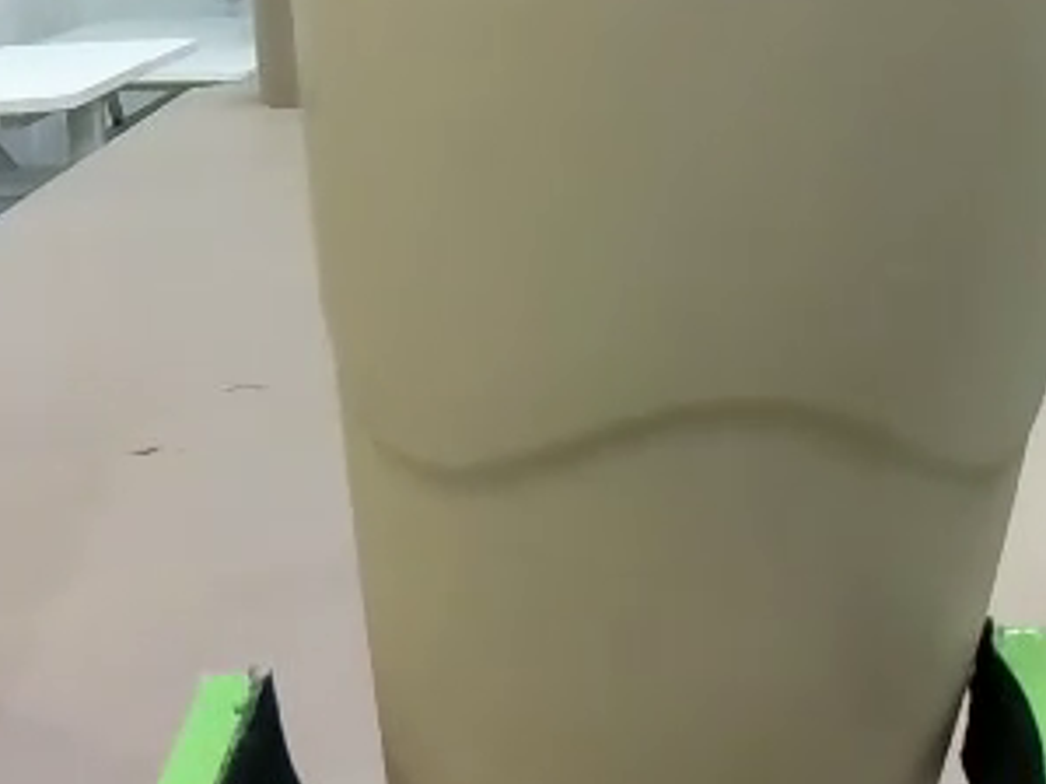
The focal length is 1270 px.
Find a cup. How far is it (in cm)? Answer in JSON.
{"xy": [701, 460], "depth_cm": 9.9}
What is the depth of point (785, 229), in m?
0.09
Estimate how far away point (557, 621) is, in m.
0.11
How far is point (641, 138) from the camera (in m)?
0.09
